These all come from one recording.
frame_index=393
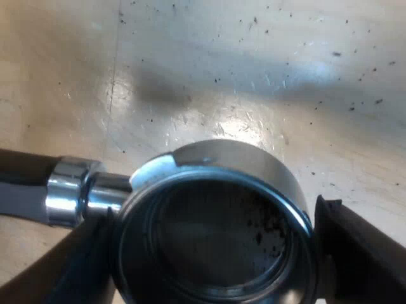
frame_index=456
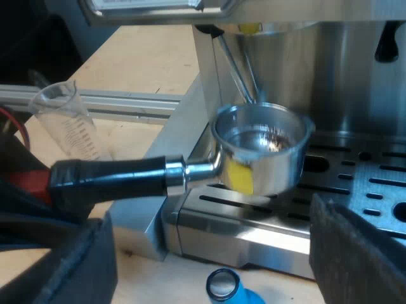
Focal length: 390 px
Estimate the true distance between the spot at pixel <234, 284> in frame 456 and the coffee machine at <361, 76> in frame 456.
192 mm.
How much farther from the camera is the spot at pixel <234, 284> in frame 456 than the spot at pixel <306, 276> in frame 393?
153 mm.
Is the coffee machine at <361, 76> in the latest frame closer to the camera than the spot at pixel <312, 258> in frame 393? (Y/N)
N.
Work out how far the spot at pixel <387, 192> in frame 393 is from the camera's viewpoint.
232 mm.
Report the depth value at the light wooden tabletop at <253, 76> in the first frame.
245 mm.
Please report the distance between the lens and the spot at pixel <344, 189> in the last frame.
317 mm.
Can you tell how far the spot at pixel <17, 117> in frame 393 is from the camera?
321 mm.
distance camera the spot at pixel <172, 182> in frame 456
256 mm.
